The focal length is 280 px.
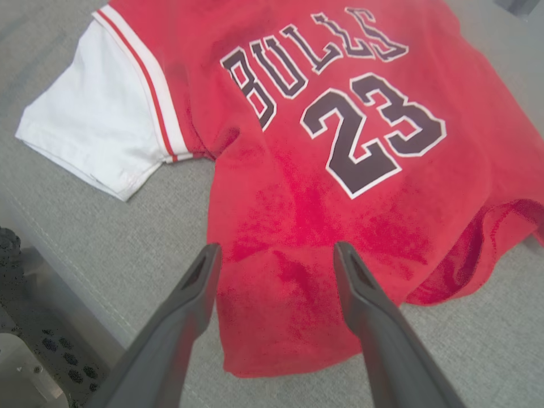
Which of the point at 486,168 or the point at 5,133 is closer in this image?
the point at 486,168

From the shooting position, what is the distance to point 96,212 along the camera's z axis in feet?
0.594

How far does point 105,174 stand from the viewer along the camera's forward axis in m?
0.186

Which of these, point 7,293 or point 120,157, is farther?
point 7,293

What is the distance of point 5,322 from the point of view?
13.93 inches

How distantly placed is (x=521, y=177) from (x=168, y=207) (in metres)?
0.229

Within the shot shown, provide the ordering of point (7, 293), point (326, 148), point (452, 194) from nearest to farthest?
point (452, 194) → point (326, 148) → point (7, 293)

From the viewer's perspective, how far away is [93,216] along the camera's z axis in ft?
0.592

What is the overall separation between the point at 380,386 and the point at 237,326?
0.287 feet

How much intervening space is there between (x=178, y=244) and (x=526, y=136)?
256mm

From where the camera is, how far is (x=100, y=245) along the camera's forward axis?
0.573ft

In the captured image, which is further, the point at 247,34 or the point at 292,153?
the point at 247,34

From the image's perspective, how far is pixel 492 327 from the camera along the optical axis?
0.159m

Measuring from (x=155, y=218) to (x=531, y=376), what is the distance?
0.784ft

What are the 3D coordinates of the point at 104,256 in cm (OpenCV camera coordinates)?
(-10.4, 3.3, 17.3)

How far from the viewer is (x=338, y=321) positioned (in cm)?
13.6

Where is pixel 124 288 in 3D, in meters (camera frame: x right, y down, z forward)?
(-0.088, 0.050, 0.166)

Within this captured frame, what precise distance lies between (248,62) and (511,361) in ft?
0.831

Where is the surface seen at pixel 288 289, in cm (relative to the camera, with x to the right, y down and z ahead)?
(0.8, 4.3, 14.0)

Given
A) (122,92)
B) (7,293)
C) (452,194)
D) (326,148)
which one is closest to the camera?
(452,194)

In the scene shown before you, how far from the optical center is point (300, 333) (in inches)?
5.38

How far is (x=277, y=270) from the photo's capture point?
0.143 meters

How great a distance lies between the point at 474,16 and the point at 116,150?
36.3 cm
